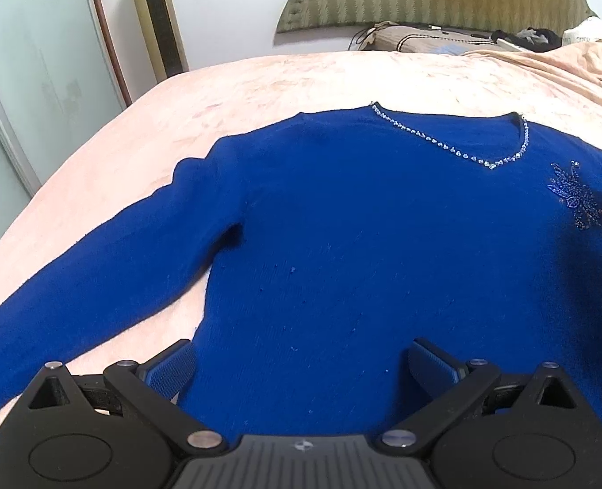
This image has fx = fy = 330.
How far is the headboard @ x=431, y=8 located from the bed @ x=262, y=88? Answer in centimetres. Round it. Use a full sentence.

The direct distance between the headboard @ x=431, y=8 and the bed @ x=262, y=88 works out to 123 cm.

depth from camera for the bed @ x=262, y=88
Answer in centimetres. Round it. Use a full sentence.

Along the camera's viewing axis, the bed @ x=262, y=88 is 47 cm out.

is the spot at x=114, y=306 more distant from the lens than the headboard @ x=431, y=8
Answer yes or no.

No.

